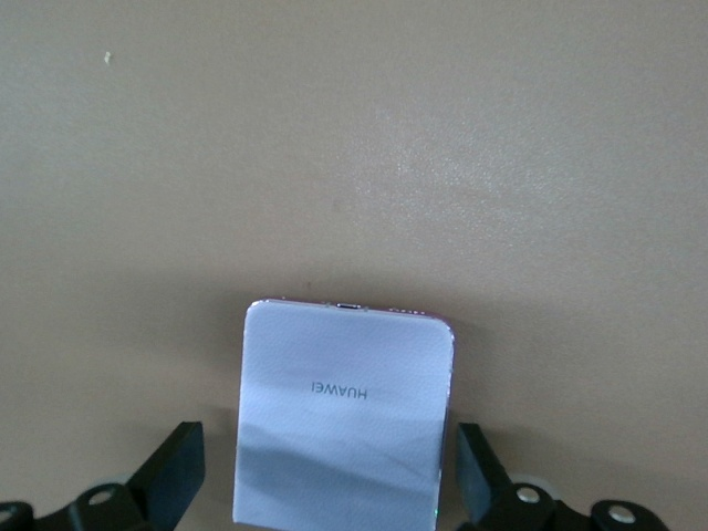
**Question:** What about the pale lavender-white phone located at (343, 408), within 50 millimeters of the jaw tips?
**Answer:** Yes

